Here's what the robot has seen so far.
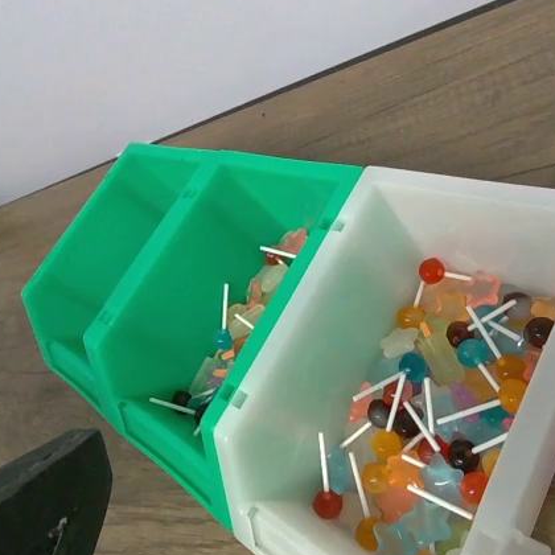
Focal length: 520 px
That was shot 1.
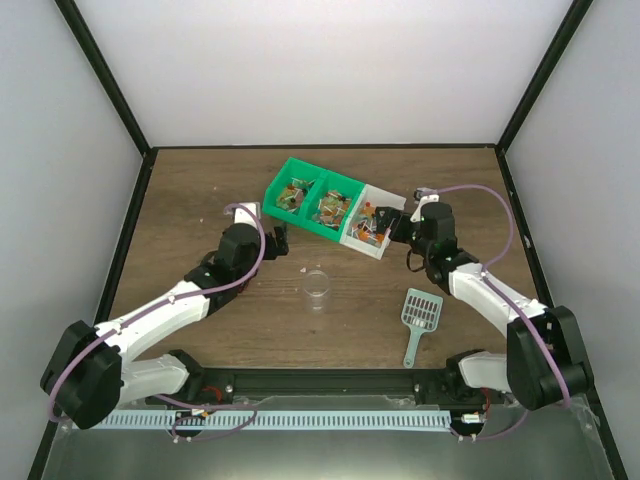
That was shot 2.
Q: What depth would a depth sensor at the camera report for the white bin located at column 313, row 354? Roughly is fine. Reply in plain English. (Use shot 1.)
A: In camera coordinates, the white bin located at column 313, row 354 has a depth of 24 cm.
